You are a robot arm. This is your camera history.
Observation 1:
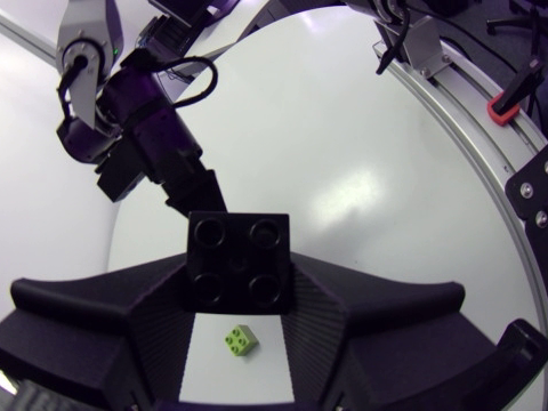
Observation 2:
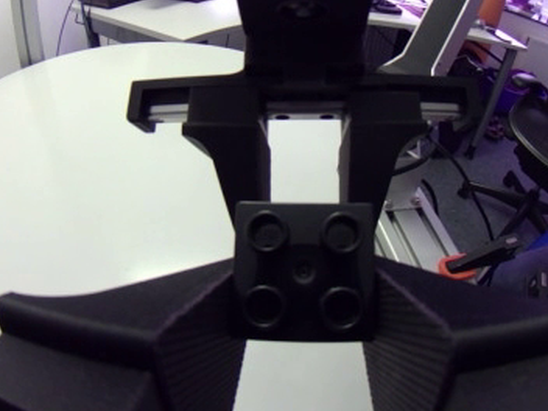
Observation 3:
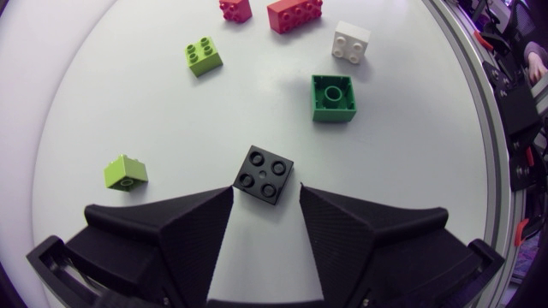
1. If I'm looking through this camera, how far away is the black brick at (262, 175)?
127 mm
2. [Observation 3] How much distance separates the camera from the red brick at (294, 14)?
172 mm
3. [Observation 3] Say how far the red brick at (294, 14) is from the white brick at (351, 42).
70 mm
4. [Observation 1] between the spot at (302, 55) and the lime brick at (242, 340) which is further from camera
the spot at (302, 55)
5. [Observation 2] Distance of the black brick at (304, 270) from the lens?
86 mm
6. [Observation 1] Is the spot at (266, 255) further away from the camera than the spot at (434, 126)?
no
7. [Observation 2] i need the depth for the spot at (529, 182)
1542 mm
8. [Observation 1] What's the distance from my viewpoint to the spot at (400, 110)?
300 mm
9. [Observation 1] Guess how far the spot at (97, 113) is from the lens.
202 mm
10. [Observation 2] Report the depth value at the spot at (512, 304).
49 mm
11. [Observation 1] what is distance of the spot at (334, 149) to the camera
346 mm
